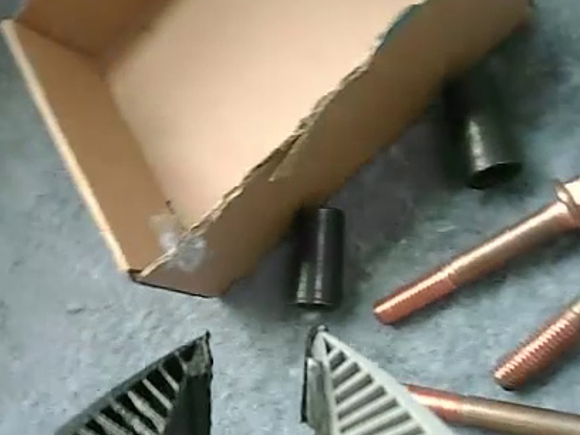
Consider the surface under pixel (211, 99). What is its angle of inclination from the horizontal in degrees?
0 degrees.
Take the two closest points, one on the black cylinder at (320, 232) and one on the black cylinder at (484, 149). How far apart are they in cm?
3.9cm.
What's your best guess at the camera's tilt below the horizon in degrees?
58 degrees.
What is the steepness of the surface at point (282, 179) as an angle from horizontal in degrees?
85 degrees.
